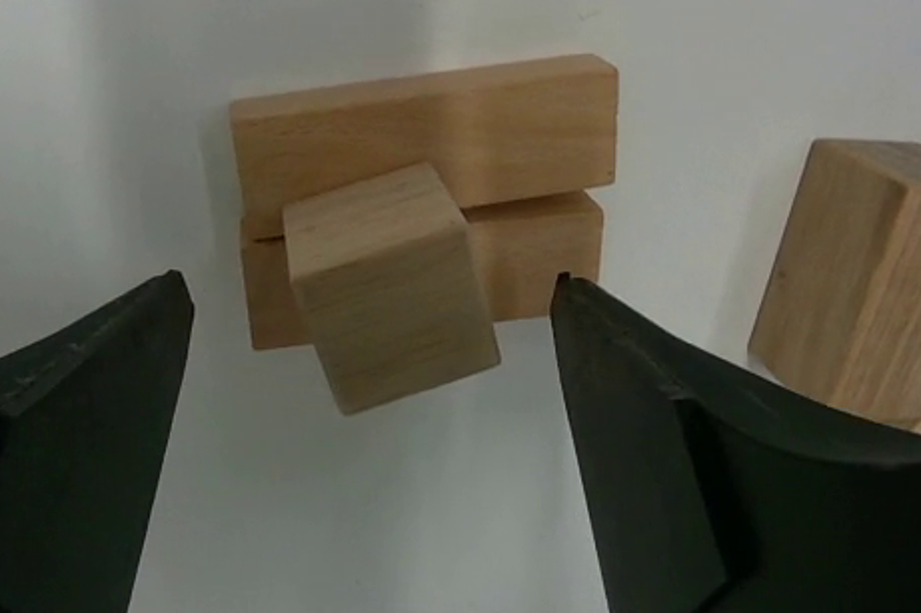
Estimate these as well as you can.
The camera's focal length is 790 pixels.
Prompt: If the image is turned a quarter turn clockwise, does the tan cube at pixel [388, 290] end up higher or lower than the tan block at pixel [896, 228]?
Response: higher

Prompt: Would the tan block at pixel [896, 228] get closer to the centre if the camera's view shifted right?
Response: yes

